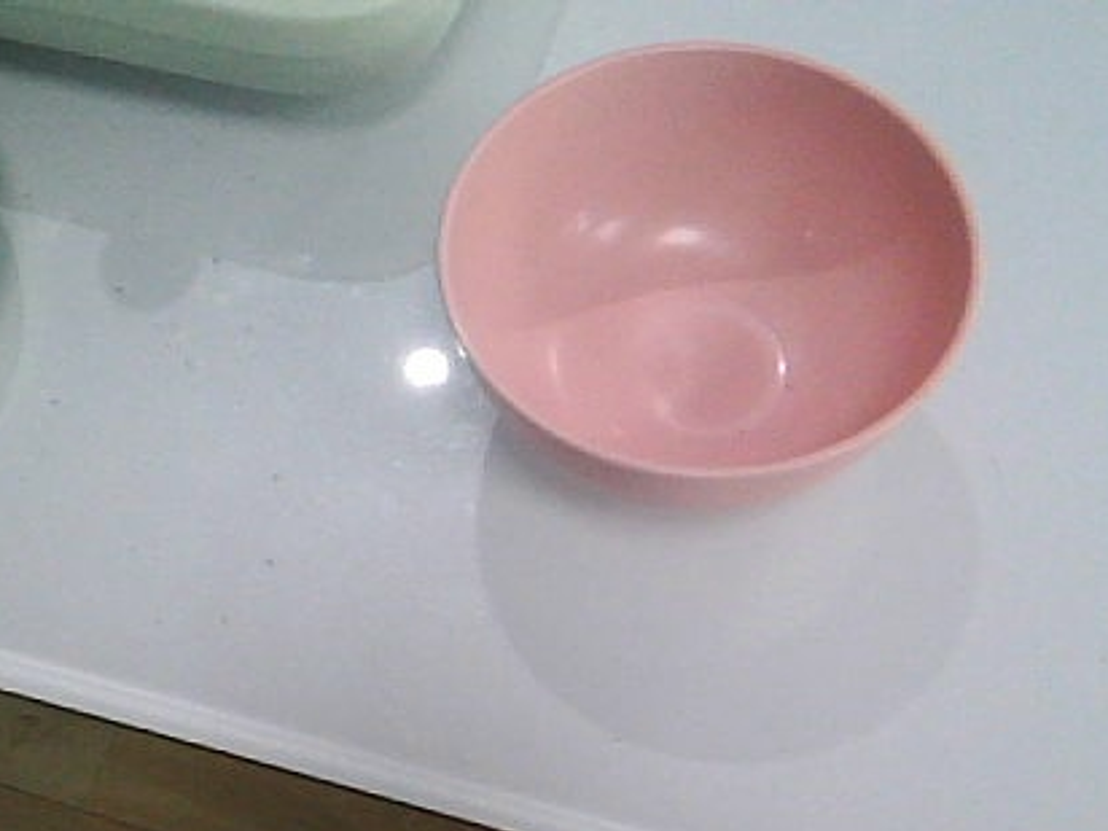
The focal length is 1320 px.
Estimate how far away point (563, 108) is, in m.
0.36
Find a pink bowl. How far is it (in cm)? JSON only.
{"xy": [711, 248], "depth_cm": 38.7}
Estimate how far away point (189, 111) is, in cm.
43.2
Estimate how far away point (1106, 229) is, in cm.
40.0
